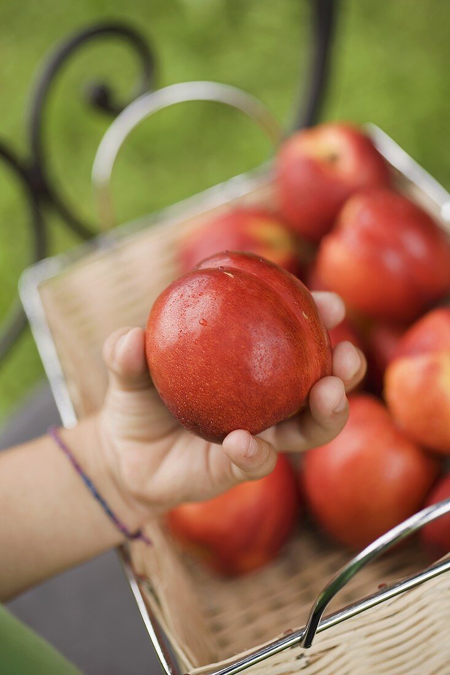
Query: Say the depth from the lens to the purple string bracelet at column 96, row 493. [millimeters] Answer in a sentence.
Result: In camera coordinates, the purple string bracelet at column 96, row 493 has a depth of 396 millimeters.
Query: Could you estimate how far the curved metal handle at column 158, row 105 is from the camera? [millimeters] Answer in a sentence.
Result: The z-distance from the camera to the curved metal handle at column 158, row 105 is 511 millimeters.
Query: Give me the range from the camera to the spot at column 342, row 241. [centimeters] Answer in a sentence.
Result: The range from the camera to the spot at column 342, row 241 is 46.3 centimeters.
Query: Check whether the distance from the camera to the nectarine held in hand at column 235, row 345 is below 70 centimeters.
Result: yes
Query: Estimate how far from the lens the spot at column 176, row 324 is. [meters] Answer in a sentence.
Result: The range from the camera to the spot at column 176, row 324 is 0.329 meters.
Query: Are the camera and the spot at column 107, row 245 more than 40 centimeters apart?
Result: yes
